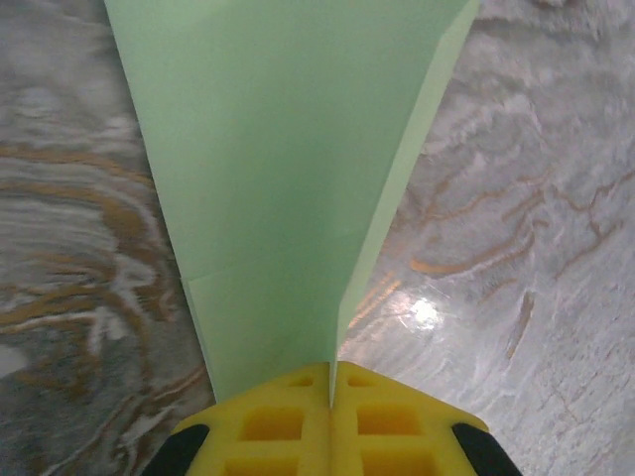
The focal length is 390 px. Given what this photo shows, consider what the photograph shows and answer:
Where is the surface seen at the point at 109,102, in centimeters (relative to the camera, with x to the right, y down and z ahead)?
(-4.5, -2.9, 8.1)

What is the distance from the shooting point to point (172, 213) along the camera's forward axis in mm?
86

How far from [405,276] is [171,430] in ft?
0.230

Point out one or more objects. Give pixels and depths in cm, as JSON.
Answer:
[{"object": "tabletop", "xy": [516, 198], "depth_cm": 13.0}]

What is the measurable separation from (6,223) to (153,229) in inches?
1.03

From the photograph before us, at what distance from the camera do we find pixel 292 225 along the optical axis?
3.73 inches

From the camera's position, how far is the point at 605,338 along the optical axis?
0.149m

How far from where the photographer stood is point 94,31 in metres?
0.080

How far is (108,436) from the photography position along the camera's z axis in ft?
0.262

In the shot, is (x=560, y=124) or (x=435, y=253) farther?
(x=560, y=124)

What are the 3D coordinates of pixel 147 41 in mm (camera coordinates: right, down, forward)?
(-38, -42, 83)

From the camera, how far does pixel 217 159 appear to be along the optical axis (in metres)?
0.088

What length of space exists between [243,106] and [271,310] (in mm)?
48

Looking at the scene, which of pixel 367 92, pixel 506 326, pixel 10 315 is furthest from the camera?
pixel 506 326

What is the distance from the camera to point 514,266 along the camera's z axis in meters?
0.129

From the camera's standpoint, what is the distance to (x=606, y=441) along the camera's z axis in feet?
0.484

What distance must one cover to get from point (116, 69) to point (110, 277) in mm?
44

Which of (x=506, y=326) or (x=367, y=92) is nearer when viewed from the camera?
(x=367, y=92)
